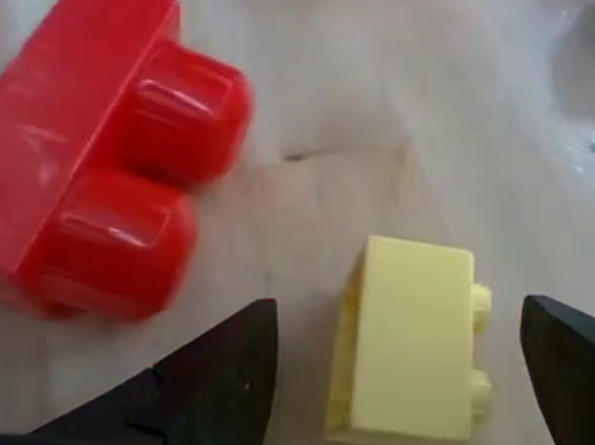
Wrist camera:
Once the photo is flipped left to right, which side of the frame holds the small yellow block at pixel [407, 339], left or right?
Left.

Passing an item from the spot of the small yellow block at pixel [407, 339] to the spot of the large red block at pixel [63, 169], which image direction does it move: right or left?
Left.

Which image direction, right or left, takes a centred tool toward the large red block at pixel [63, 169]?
Left.

